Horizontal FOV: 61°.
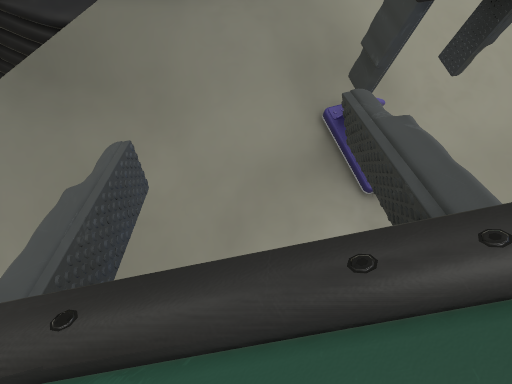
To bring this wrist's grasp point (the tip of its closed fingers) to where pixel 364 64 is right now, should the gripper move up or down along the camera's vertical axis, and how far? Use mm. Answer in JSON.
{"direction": "up", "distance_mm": 77}

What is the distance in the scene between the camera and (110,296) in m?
0.07

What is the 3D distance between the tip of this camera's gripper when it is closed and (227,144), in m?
0.24

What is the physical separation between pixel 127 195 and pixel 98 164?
16mm

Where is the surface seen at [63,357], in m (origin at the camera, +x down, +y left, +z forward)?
(0.025, 0.029, 0.065)

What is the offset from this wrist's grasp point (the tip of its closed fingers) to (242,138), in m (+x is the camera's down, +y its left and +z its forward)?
(-0.032, 0.007, 0.242)

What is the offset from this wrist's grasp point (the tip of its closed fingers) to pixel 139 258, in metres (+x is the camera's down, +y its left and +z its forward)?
(0.076, 0.089, 0.172)

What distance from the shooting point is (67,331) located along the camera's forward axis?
70 mm

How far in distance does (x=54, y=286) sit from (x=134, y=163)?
0.08m

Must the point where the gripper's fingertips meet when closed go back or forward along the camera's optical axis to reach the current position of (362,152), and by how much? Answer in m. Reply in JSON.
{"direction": "back", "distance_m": 0.028}

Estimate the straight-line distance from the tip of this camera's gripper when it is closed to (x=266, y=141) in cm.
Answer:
24.9

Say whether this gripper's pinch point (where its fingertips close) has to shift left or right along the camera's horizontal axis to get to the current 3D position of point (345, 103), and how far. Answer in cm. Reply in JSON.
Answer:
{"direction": "right", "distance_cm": 4.2}

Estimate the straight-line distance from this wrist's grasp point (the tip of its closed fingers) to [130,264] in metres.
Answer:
0.21

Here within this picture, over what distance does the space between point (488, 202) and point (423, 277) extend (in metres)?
0.04

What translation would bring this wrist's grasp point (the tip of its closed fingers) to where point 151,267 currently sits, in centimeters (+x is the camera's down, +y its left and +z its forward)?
(8.3, 7.9, 17.0)

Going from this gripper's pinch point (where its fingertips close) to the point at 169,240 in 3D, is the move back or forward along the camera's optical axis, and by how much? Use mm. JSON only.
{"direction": "forward", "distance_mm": 183}

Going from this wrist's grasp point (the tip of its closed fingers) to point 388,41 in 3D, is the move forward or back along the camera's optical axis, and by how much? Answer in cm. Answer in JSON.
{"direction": "forward", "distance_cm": 11.0}

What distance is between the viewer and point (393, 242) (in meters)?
0.07

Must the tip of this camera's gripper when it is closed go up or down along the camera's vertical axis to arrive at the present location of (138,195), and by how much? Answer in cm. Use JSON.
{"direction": "down", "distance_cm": 2.3}

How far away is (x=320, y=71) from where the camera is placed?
486 millimetres
